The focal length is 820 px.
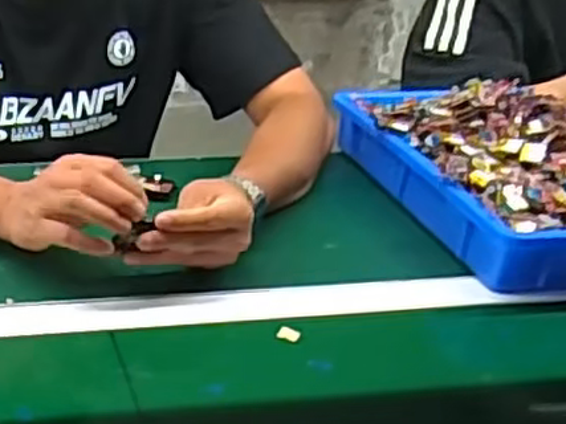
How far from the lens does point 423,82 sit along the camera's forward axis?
1249 mm

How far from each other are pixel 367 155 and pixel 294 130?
136 mm

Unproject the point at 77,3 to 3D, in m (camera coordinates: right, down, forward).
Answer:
(-0.229, -0.233, 0.924)

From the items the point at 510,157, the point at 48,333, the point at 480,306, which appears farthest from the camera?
the point at 510,157

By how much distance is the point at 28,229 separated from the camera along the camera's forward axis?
0.651 m

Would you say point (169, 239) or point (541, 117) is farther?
point (541, 117)

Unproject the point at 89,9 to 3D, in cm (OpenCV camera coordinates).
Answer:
(-21.8, -22.7, 93.3)

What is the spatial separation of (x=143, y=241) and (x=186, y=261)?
5.7 cm

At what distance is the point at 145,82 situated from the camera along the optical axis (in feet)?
3.233

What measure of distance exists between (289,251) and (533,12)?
0.596 meters

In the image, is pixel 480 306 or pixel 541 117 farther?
pixel 541 117

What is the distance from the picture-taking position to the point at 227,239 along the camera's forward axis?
70.1 cm

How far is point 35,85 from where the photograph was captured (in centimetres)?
93.4

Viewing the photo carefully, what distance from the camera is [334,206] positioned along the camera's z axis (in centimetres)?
89.7

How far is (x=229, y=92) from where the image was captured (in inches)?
40.20

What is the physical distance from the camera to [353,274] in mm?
790

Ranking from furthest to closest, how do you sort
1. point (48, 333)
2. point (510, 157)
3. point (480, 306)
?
point (510, 157) → point (480, 306) → point (48, 333)

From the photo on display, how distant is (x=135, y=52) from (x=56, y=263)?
34.4 centimetres

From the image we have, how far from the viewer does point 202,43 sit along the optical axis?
0.995 metres

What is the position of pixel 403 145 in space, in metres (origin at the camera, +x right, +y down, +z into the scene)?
(0.109, -0.063, 0.907)

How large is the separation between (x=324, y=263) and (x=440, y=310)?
0.106m

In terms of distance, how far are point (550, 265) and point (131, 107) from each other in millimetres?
478

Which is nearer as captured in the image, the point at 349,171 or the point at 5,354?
the point at 5,354
